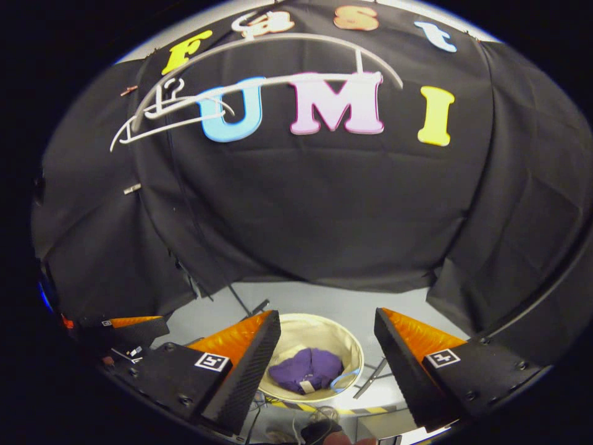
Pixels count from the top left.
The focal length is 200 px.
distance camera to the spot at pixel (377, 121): 472 millimetres
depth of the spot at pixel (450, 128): 419 millimetres
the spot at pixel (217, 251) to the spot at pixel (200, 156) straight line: 459 millimetres
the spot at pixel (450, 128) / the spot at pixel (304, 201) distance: 573 millimetres
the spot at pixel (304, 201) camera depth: 661 millimetres
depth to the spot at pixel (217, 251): 831 millimetres
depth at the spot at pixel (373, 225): 670 millimetres
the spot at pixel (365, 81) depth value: 408 millimetres
